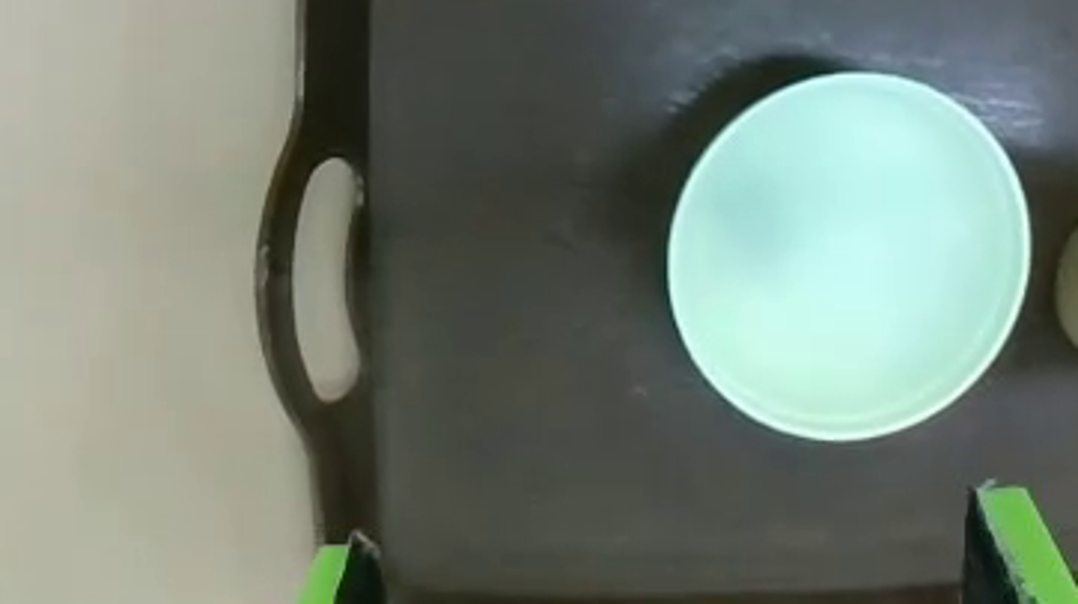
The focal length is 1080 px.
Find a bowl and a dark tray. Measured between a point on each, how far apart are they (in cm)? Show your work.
Bowl: pixel (853, 251), depth ≈ 36.2 cm
Dark tray: pixel (534, 28), depth ≈ 35.7 cm
Offset in the image plane ≈ 13.2 cm
Depth offset = 36.2 − 35.7 = 0.5 cm
Distance = √(offset in the image plane² + depth offset²) = √(13.2² + 0.5²) = 13.2 cm
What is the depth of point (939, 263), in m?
0.363
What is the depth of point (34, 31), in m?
0.331
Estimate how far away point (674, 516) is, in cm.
39.2
